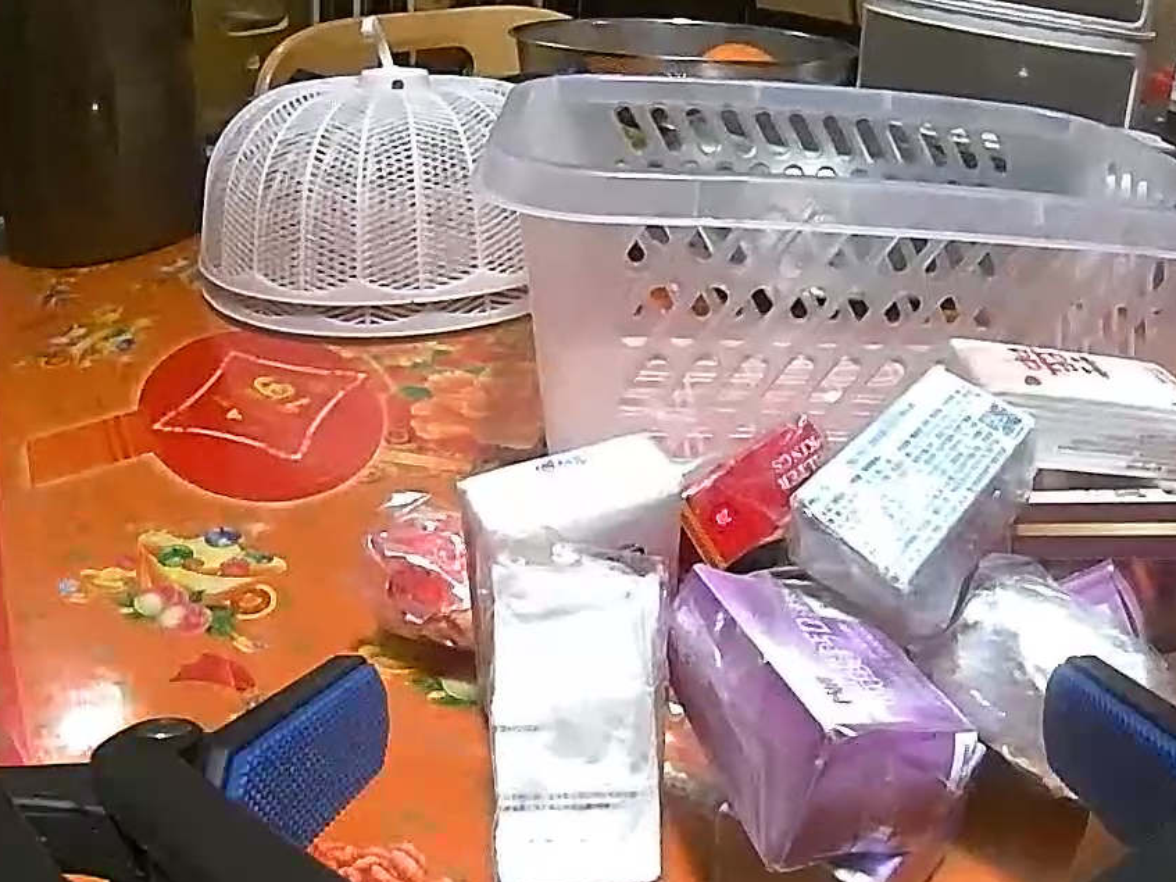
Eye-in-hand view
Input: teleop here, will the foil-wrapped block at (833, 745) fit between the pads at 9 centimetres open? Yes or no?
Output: yes
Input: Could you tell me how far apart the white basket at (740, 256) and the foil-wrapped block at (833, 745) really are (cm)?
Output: 18.7 centimetres
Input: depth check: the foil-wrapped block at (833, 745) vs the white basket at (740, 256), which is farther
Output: the white basket
